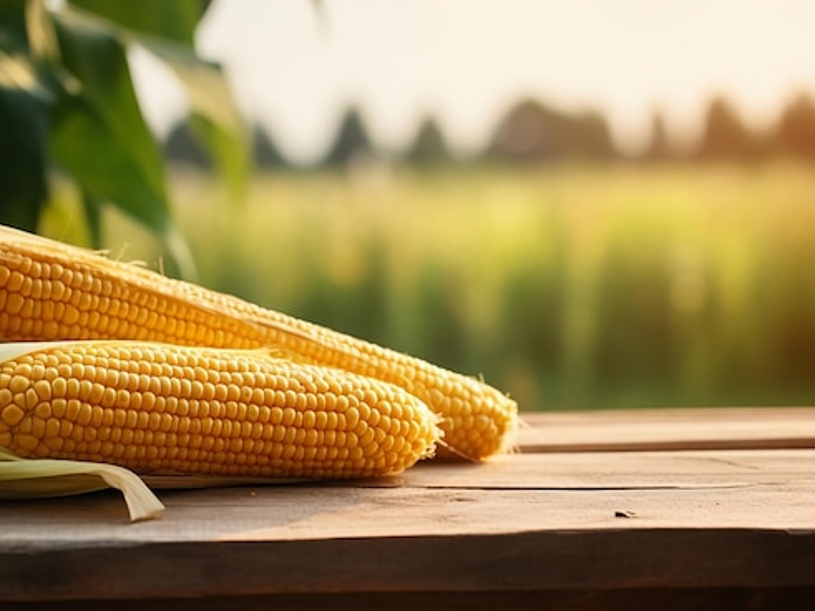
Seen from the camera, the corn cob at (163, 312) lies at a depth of 0.567 m.
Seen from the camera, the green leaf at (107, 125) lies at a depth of 0.753 m.
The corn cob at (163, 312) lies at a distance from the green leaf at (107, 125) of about 0.209 m.
